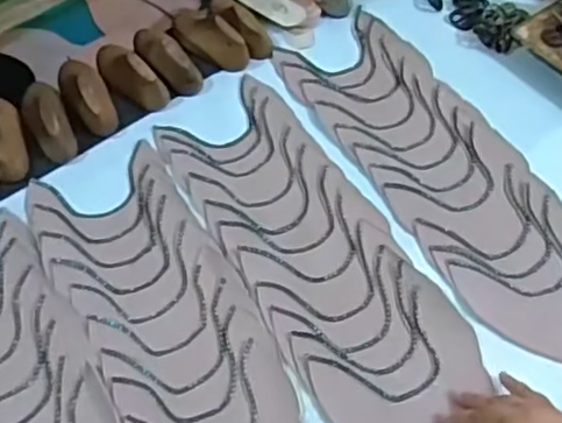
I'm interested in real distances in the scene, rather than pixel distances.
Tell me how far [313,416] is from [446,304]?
175 millimetres

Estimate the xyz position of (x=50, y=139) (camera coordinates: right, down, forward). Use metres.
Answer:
(-0.276, -0.088, 0.863)

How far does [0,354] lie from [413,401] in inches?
16.57

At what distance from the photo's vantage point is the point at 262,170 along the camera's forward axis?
85.9 cm

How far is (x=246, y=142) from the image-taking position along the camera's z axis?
880 mm

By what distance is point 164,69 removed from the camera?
0.920 metres

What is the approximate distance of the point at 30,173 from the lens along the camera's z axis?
885 mm

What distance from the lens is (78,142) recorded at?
905mm

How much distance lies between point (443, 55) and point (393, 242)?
11.66 inches

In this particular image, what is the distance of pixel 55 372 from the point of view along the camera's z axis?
751 millimetres

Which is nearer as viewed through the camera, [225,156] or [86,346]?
[86,346]

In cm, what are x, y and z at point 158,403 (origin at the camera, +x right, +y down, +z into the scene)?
(-11.8, 18.4, 72.0)

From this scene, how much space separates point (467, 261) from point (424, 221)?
0.064 metres

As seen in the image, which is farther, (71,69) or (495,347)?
(71,69)

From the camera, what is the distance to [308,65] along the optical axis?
3.103 feet

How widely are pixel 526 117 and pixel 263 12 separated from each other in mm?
377

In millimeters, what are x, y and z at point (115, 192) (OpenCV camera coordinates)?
(-196, -24, 860)

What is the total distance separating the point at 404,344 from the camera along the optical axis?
731mm

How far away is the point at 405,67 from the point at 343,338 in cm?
37.9

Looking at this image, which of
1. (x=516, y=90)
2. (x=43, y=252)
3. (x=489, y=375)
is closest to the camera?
(x=489, y=375)

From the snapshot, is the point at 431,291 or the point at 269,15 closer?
the point at 431,291

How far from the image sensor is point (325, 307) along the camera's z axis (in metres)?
0.761

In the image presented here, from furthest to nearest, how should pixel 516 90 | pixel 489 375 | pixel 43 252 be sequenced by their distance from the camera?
pixel 516 90 > pixel 43 252 > pixel 489 375
